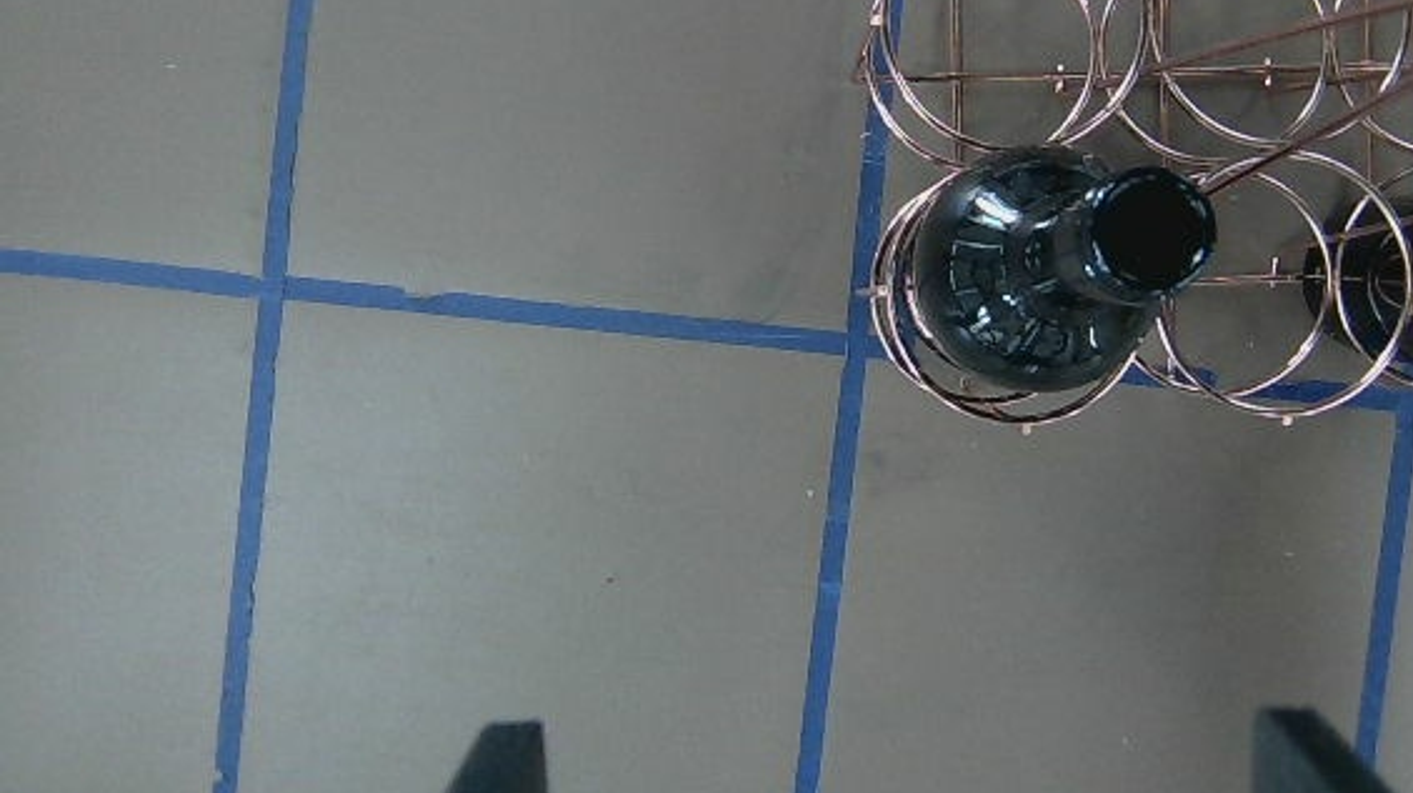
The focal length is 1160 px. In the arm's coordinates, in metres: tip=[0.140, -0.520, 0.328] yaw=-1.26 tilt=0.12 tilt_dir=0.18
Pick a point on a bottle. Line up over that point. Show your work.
Bottle: pixel (1014, 261)
Spot straight below the gripper: (827, 469)
Gap right in the picture ≈ 0.046 m
Gap up in the picture ≈ 0.075 m
Picture right, in the arm's axes = (cos(yaw), sin(yaw)) = (cos(-1.26), sin(-1.26)) = (0.306, -0.952)
Picture up, in the arm's axes = (-sin(yaw), cos(yaw)) = (0.952, 0.306)
Move = gap right · picture right + gap up · picture up = 0.046 · (0.306, -0.952) + 0.075 · (0.952, 0.306) = (0.085, -0.021) m
Target = tip + move = (0.140, -0.520) + (0.085, -0.021) = (0.225, -0.541) m
Length of the move = √(0.085² + (-0.021)²) = 0.088 m
Lined up to begin with (within 0.02 m)? 0.088 ≥ 0.02, so no
